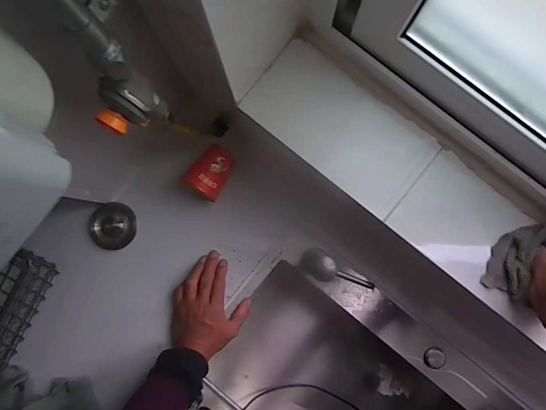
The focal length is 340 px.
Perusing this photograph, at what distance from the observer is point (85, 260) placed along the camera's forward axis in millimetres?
627

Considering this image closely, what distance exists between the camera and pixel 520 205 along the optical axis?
42.8 cm

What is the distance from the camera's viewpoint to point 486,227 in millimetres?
437

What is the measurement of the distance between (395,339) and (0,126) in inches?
41.32

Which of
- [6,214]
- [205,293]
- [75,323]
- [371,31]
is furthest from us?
[75,323]

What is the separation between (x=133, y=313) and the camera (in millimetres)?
644

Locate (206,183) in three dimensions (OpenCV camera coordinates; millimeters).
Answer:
(-110, -34, 555)

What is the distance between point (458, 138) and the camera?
43.2cm

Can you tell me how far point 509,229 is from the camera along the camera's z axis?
0.428 metres

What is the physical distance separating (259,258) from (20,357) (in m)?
0.486

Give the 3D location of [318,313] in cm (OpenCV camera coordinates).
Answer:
(19.0, 45.5, 139.1)

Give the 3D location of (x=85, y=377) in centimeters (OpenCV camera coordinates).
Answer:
(-35.9, 33.0, 62.4)

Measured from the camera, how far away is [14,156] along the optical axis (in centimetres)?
14.0

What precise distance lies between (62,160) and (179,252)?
0.493 meters

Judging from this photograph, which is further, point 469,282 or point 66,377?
point 66,377

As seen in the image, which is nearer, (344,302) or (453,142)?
(453,142)

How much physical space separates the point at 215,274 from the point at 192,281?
0.135ft

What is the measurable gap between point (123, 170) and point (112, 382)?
0.407 meters

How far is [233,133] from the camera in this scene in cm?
61.9

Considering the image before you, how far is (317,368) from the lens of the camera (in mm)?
1325

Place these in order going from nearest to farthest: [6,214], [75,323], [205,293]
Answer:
[6,214]
[205,293]
[75,323]

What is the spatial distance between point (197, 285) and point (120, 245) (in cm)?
16.7

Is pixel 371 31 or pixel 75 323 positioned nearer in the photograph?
pixel 371 31
